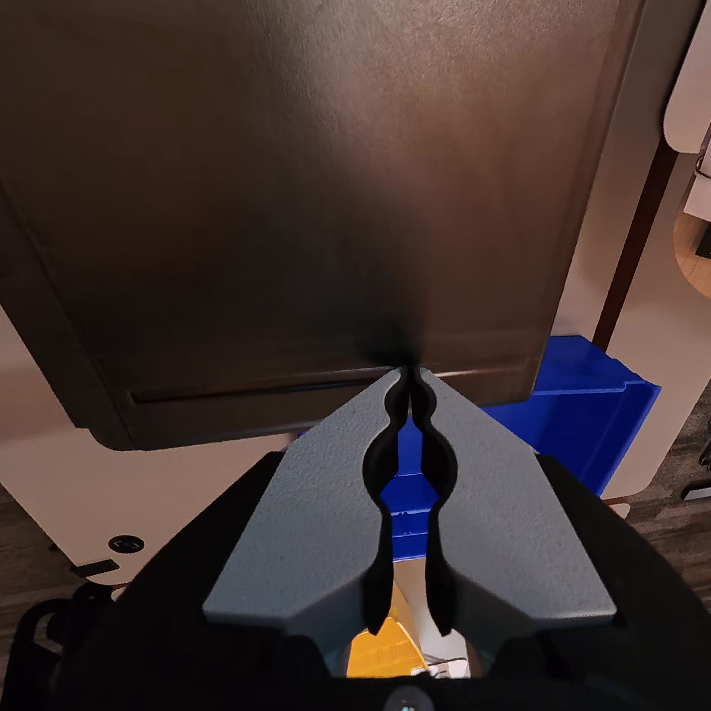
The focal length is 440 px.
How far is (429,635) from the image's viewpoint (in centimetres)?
76.9

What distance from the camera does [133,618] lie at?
63 mm

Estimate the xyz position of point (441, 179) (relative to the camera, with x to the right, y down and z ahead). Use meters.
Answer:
(0.024, -0.045, 0.120)

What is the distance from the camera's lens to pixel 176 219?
0.392ft

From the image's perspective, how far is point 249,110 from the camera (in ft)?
0.356

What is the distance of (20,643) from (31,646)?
2.1 cm

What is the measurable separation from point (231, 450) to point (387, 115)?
39.4 centimetres

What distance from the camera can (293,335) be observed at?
0.459 feet

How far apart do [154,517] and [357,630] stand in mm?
490

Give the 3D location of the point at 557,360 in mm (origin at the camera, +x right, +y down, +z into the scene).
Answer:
(181, 6, 370)

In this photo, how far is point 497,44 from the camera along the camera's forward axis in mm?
106

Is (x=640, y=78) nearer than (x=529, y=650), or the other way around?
(x=529, y=650)

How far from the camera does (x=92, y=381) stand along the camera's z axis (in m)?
0.142

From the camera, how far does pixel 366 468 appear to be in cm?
9.1

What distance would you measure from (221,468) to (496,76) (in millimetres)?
432
